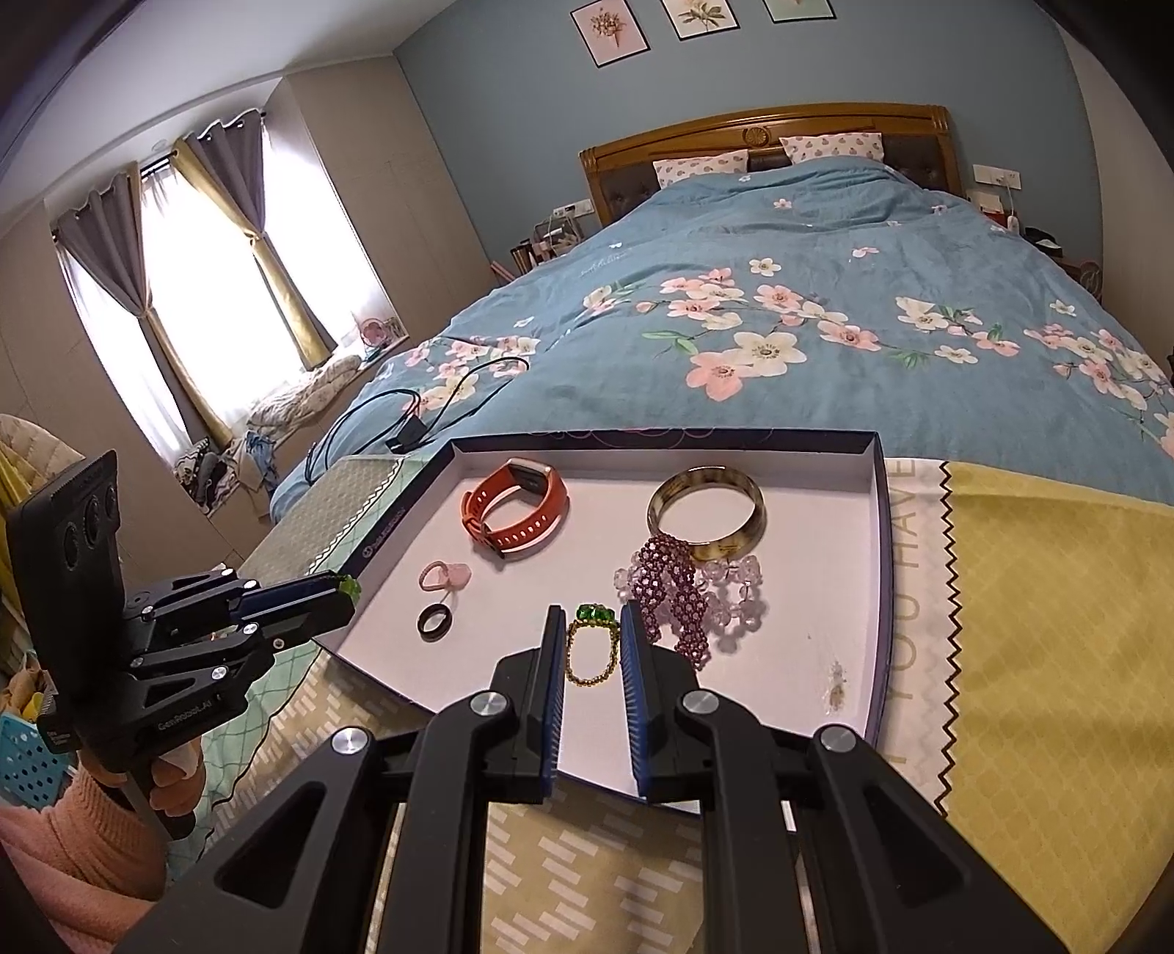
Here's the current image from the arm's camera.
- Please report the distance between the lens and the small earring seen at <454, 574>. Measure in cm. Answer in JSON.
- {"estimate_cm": 25.7}
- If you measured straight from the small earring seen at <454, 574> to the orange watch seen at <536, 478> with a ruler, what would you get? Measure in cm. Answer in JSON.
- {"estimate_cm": 7.7}
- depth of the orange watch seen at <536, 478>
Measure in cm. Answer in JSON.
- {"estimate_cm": 27.7}
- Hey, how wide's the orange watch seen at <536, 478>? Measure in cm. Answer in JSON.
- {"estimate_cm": 6.4}
